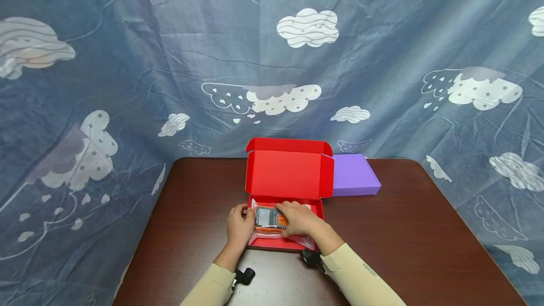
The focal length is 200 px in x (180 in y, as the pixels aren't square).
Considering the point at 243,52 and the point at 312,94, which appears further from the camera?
the point at 312,94

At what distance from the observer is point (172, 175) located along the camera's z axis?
76.9 centimetres

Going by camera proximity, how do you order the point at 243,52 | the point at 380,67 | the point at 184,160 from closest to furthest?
the point at 243,52
the point at 380,67
the point at 184,160

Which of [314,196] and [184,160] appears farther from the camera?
[184,160]

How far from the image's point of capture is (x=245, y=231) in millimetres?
520

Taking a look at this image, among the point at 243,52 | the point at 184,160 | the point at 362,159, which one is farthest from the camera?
the point at 184,160

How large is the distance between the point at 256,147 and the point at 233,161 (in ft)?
0.80

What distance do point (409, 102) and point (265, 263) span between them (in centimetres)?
68.8

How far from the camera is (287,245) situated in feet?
1.79

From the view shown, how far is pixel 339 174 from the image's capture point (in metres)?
0.69

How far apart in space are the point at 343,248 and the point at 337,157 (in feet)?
1.27

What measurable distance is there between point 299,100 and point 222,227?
488 millimetres

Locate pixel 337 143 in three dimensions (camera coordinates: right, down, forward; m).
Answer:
(0.292, -0.044, 0.764)

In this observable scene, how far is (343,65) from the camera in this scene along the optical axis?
1.599 feet

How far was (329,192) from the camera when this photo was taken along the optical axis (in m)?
0.61

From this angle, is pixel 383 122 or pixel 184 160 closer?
pixel 383 122

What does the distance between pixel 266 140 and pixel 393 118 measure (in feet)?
1.45

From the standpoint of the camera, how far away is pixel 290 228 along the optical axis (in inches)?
20.22

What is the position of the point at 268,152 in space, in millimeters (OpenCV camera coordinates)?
(19, -4, 651)

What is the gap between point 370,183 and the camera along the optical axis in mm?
669

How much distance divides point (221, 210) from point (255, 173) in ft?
0.58

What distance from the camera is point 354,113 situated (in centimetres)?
67.5

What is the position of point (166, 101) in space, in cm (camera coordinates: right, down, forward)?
(-28.0, -16.8, 57.3)
